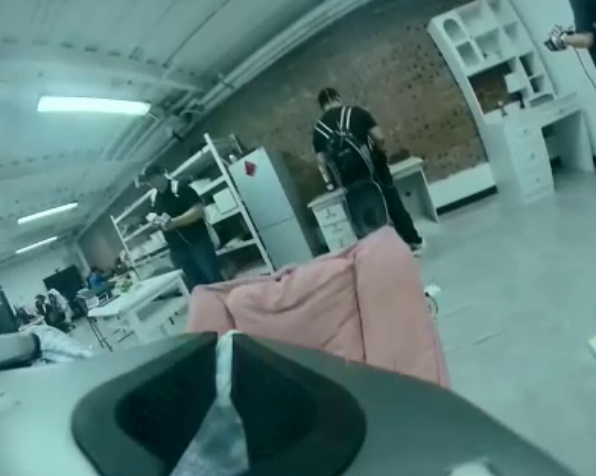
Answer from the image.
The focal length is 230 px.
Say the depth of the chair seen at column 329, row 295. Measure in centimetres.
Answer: 56.5 centimetres.
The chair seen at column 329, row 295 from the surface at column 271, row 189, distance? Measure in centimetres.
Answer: 205.9 centimetres.
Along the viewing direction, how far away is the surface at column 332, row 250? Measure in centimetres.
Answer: 261.3 centimetres.
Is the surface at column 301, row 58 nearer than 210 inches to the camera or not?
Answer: Yep.
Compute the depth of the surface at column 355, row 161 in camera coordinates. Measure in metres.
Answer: 1.832 metres.
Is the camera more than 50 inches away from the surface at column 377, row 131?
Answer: Yep.
